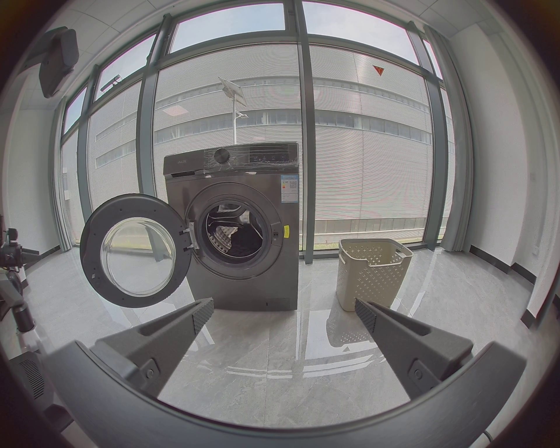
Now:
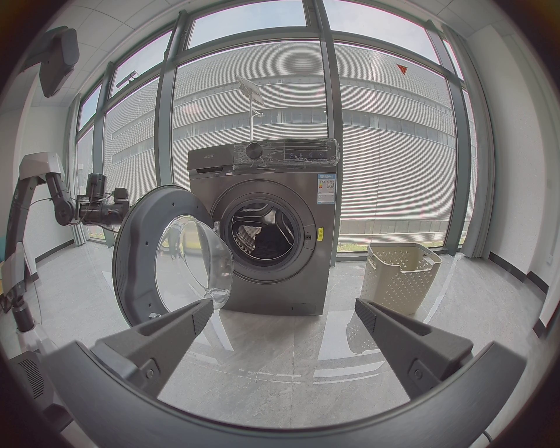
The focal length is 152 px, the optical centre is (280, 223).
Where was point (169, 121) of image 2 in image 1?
[150, 124]
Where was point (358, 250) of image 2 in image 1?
[335, 247]
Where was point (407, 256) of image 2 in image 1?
[380, 251]
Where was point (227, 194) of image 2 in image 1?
[199, 196]
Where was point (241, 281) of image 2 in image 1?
[216, 278]
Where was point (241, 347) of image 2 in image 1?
[219, 342]
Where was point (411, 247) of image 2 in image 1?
[384, 242]
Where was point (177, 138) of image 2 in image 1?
[162, 140]
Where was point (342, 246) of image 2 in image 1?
[320, 243]
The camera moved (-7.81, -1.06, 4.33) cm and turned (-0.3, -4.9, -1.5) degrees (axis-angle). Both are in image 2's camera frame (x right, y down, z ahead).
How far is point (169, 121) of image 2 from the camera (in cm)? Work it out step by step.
In image 1: (150, 124)
Lens distortion: too large to triangulate
Estimated depth ≈ 105.8 cm
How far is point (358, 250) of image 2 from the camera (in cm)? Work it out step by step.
In image 1: (335, 247)
Lens distortion: too large to triangulate
Estimated depth ≈ 125.6 cm
